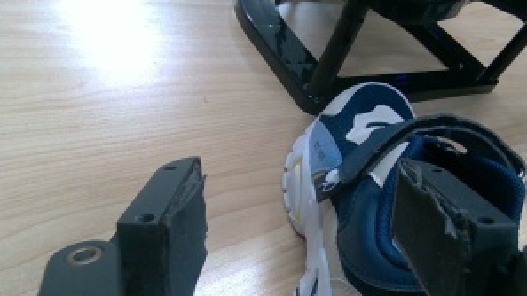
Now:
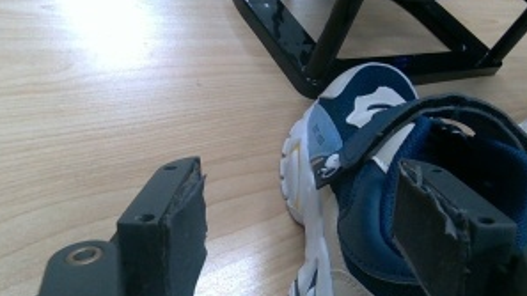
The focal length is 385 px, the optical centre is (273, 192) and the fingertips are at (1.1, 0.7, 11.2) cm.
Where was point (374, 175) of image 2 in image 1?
[371, 191]
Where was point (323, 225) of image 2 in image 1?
[323, 237]
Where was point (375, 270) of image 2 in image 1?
[371, 278]
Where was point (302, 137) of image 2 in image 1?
[304, 152]
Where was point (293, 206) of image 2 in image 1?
[295, 218]
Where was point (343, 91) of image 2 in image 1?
[343, 109]
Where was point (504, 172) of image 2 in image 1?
[495, 188]
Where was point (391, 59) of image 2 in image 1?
[391, 77]
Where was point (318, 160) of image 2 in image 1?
[319, 175]
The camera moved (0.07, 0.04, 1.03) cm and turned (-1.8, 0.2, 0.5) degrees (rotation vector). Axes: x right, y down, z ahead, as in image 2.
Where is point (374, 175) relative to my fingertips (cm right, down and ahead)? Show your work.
Same point in image 1: (371, 191)
Lens distortion: small
With the camera's turn undone = (371, 191) rotated by (1.8, -0.2, -0.5) degrees = (370, 178)
Shift in x = 370 - 374 = -4 px, too small to triangulate
Estimated depth ≈ 14.3 cm
Right of the camera = (x - centre x) × depth / focal length = (374 - 273) × 14.3 / 385 = 3.8 cm
Down from the camera = (y - centre y) × depth / focal length = (175 - 192) × 14.3 / 385 = -0.6 cm
Offset = (right, down, depth) - fingertips = (3.8, -0.6, 14.3) - (1.1, 0.7, 11.2) = (2.7, -1.3, 3.1) cm
Between the fingers? no
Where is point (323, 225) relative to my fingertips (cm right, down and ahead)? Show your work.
Same point in image 1: (323, 237)
Lens distortion: small
With the camera's turn undone = (323, 237) rotated by (1.8, -0.2, -0.5) degrees = (322, 224)
Shift in x = 322 - 323 = -1 px, too small to triangulate
Estimated depth ≈ 16.9 cm
Right of the camera = (x - centre x) × depth / focal length = (323 - 273) × 16.9 / 385 = 2.2 cm
Down from the camera = (y - centre y) × depth / focal length = (225 - 192) × 16.9 / 385 = 1.4 cm
Offset = (right, down, depth) - fingertips = (2.2, 1.4, 16.9) - (1.1, 0.7, 11.2) = (1.1, 0.7, 5.7) cm
Between the fingers? no
